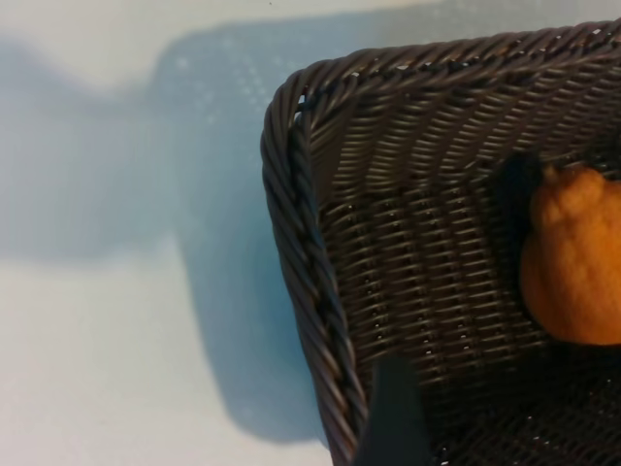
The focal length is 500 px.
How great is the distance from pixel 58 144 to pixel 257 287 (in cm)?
13.9

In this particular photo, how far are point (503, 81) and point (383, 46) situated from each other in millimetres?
102

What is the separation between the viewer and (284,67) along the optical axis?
0.318 meters

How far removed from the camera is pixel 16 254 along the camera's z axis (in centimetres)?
27.4

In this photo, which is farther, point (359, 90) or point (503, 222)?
point (503, 222)

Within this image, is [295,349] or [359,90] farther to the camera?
[295,349]

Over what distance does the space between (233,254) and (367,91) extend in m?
0.131

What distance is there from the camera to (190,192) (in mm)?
298

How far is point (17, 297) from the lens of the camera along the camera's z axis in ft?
0.893

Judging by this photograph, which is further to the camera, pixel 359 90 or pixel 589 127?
pixel 589 127

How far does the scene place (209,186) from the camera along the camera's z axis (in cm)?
30.1

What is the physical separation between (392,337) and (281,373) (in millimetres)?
71

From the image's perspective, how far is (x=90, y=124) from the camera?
0.944 ft

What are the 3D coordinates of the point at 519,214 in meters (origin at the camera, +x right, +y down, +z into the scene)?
(0.134, -0.004, 0.331)

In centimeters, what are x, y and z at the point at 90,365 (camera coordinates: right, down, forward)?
(-12.4, 8.0, 27.8)

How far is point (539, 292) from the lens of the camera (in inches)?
12.30

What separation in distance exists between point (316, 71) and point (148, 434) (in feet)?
0.712

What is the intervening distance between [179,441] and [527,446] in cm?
20.3

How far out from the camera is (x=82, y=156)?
28.5cm

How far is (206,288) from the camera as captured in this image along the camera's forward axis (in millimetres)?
296

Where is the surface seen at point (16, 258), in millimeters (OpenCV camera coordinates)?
(-163, 21, 273)
